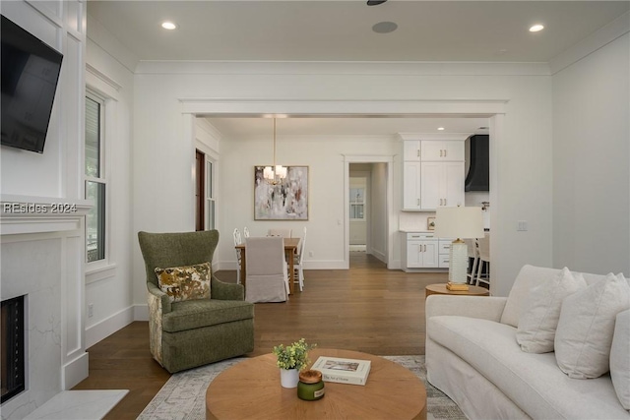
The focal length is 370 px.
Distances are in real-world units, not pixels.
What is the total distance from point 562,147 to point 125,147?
4.74 meters

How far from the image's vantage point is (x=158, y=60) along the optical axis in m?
4.19

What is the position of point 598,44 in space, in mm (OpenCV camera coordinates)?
(2696, -1575, 3570)

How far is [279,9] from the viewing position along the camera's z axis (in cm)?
314

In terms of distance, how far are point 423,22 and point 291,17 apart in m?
1.17

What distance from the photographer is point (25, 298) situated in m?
2.23

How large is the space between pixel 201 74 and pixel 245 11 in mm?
1269

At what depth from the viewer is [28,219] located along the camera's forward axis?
203cm

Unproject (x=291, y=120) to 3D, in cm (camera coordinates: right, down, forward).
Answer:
(-40, -154, 646)

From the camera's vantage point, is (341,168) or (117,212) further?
(341,168)

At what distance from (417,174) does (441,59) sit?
3579mm

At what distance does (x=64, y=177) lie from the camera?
2.45 metres

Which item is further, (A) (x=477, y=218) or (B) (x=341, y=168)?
(B) (x=341, y=168)

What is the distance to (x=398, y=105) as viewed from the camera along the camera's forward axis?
14.0 feet

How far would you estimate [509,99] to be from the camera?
428cm

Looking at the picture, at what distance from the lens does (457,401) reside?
7.52 feet

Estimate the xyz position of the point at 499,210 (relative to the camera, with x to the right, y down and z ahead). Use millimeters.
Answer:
(2089, 11, 4242)

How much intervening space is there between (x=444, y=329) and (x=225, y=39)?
10.7ft

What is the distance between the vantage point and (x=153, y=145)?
13.8ft

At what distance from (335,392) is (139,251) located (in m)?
3.28

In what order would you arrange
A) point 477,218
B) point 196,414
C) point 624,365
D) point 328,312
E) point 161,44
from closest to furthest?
point 624,365, point 196,414, point 477,218, point 161,44, point 328,312

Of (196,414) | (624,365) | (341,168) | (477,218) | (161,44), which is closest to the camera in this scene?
(624,365)

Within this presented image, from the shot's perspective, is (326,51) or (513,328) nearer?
(513,328)
